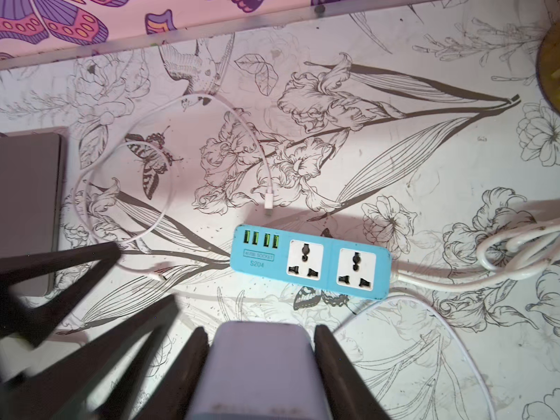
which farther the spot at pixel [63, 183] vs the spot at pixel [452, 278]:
the spot at pixel [63, 183]
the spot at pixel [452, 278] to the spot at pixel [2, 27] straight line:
67.4 cm
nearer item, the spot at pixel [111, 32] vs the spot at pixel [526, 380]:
the spot at pixel [526, 380]
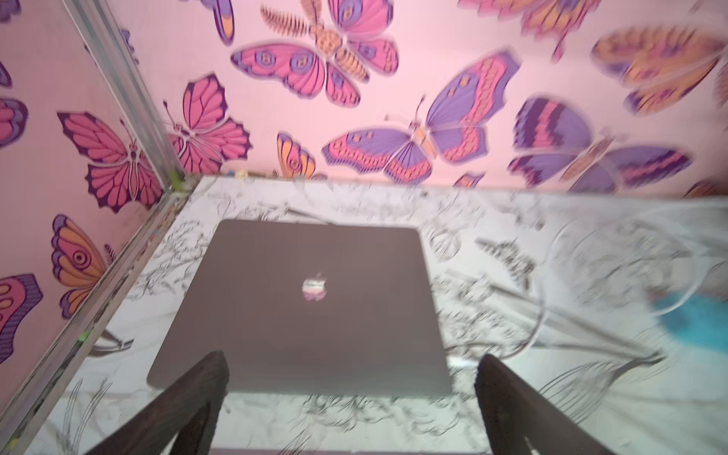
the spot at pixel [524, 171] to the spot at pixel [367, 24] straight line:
38.9 cm
